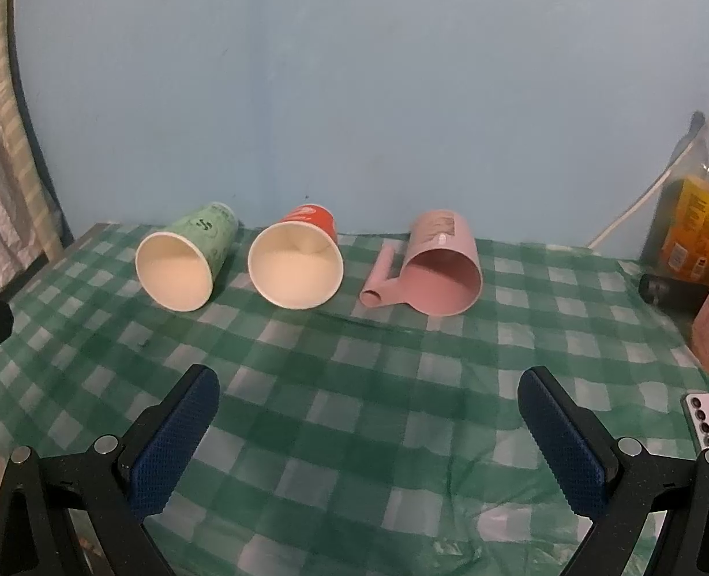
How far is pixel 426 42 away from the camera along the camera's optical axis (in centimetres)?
30.0

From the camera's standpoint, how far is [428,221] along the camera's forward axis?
33.9 centimetres

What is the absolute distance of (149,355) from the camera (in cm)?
28.2

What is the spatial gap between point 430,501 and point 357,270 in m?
0.25

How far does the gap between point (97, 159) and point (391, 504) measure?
61.5 cm

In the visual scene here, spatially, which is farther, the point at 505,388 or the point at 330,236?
the point at 330,236

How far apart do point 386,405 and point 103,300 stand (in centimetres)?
33.6

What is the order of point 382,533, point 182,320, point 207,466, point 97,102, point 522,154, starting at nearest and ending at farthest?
point 382,533
point 207,466
point 182,320
point 522,154
point 97,102

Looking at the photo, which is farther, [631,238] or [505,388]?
[631,238]

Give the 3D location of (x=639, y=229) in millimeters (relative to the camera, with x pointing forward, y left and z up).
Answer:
(363, -382, 74)

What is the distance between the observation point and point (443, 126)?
35.4cm

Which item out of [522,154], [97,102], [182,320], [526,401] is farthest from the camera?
[97,102]

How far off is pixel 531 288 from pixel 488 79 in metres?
0.23

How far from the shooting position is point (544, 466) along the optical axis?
19.5cm

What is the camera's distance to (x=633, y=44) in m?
0.23

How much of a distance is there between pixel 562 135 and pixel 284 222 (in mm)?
317

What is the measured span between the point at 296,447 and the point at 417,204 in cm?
30.7

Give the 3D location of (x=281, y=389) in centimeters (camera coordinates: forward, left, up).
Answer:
(26.2, 5.6, -7.7)

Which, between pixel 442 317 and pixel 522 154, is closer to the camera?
pixel 442 317

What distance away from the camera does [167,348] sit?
291mm

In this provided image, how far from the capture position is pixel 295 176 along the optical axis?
42.0cm

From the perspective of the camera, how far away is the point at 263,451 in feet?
0.71

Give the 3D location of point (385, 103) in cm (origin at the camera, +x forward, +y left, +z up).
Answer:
(35.0, -3.2, 19.9)
